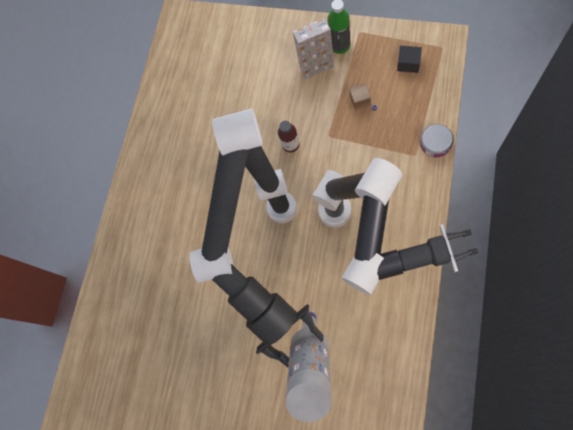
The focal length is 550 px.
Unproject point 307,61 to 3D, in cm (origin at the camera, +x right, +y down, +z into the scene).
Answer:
(5.7, -41.6, 148.8)

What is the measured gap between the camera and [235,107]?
1.57 m

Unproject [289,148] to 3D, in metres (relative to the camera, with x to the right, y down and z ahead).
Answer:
(0.008, -0.178, 1.483)

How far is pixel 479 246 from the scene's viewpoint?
87.47 inches

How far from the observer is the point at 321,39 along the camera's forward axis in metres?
1.43

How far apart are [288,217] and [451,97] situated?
1.826 ft

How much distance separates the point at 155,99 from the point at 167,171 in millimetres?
231

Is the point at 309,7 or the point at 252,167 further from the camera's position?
the point at 309,7

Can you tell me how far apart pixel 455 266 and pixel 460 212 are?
1.30 metres

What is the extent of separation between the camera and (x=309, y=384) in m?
0.91

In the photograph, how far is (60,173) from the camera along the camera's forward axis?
2.58 metres

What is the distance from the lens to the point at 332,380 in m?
1.32

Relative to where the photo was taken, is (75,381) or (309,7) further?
(309,7)

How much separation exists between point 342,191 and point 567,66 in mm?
787

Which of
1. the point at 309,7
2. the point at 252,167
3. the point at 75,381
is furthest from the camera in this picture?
the point at 309,7

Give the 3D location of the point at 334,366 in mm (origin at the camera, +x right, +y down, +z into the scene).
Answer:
(117, 367, 1331)

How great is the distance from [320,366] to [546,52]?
2087 millimetres

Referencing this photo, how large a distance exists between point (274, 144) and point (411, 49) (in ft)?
1.50

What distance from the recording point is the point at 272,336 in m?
1.01

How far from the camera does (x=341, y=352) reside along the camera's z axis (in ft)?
4.39

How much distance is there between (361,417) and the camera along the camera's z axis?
1.29m

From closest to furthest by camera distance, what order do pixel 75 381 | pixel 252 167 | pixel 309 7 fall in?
1. pixel 252 167
2. pixel 75 381
3. pixel 309 7
